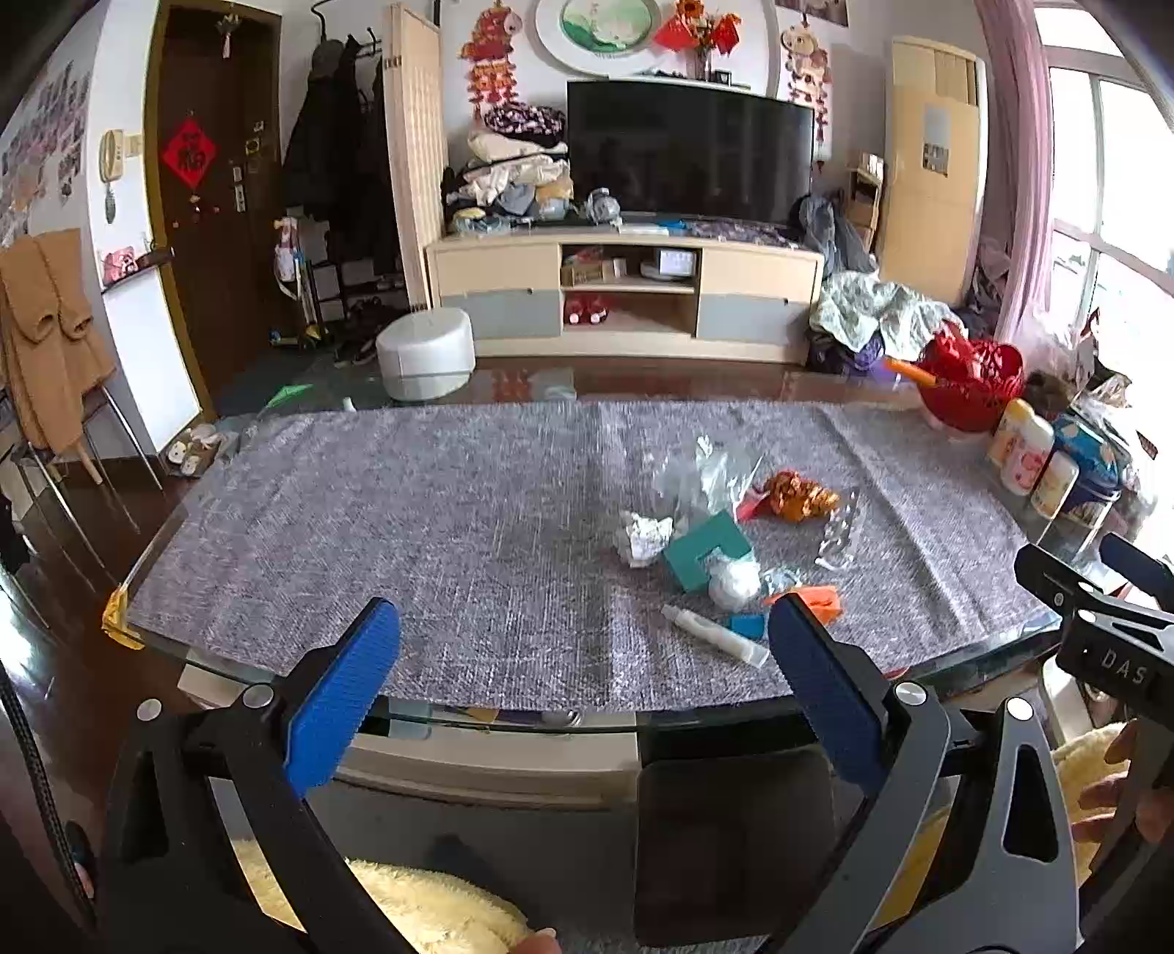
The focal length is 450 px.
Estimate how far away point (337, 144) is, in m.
1.380
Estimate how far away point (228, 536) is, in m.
0.372
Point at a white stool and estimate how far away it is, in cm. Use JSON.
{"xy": [426, 353], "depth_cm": 124.4}
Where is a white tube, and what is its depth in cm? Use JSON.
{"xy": [712, 635], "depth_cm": 30.2}
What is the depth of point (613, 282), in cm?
160.0
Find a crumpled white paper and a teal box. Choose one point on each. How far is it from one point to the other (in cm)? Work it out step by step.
Crumpled white paper: pixel (643, 536), depth ≈ 33.3 cm
Teal box: pixel (706, 549), depth ≈ 32.6 cm
Offset in the image plane ≈ 4.8 cm
Depth offset = 33.3 - 32.6 = 0.7 cm
Straight-line distance = sqrt(offset in the image plane^2 + depth offset^2) = sqrt(4.8^2 + 0.7^2) = 4.9 cm
